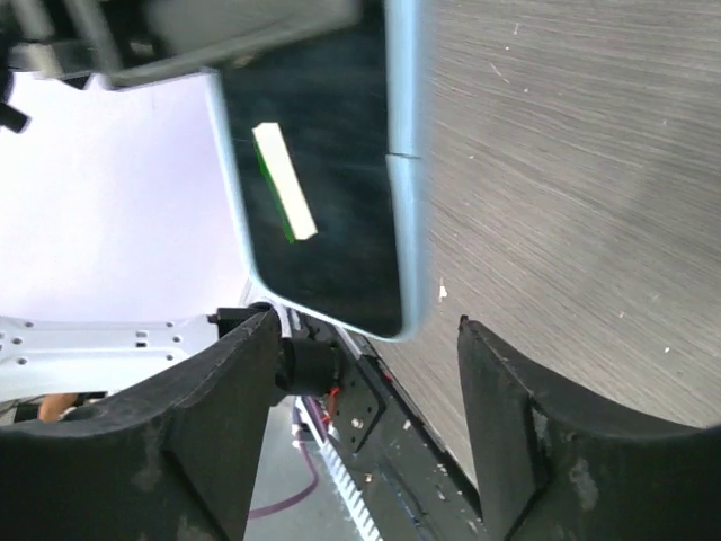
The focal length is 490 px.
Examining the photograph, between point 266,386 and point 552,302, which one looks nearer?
point 266,386

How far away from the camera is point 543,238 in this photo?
0.367 m

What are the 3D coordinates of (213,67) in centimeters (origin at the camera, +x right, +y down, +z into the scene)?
(-4.2, -5.8, 14.1)

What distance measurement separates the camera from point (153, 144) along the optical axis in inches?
26.05

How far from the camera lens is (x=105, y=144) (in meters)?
0.637

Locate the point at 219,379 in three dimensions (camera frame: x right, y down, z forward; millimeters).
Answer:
(-27, 21, 95)

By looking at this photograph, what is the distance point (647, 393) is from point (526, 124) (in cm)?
23.0

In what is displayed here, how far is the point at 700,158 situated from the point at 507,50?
8.35 inches

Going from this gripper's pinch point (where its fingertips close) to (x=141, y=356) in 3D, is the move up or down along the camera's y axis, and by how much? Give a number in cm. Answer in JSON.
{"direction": "down", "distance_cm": 5.8}

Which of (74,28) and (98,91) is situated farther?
(98,91)

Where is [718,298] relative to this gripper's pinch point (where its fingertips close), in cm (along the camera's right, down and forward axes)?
(20.0, -0.2, 11.6)

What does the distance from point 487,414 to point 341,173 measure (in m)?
0.077

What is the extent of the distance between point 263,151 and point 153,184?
1.952ft

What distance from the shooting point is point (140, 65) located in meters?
0.145

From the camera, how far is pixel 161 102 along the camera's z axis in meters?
0.641

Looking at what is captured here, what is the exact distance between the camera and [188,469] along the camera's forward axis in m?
0.079

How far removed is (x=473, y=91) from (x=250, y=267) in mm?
355

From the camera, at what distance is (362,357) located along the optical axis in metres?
0.523

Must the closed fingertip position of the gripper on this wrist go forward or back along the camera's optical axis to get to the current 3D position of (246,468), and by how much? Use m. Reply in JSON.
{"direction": "back", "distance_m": 0.036}

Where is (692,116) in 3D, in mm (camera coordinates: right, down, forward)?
(207, -96, 294)

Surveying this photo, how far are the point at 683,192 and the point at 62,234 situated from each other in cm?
71.2

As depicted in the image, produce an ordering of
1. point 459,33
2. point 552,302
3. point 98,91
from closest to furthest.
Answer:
point 552,302
point 459,33
point 98,91

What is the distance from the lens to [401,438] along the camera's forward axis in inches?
17.92

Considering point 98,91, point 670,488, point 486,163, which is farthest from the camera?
point 98,91

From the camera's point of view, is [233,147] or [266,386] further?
[233,147]

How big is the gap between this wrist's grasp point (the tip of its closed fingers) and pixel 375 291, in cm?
1.3

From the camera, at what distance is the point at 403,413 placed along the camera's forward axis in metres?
0.458
